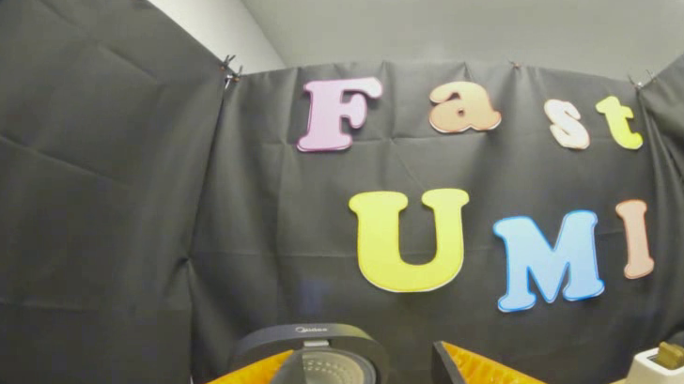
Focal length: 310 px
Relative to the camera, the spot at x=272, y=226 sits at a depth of 96 cm.
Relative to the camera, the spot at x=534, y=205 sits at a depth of 80 cm.
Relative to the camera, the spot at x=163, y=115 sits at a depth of 91 cm.
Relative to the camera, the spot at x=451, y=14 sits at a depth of 203 cm.
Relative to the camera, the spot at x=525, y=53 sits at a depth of 218 cm.
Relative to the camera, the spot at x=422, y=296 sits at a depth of 78 cm.
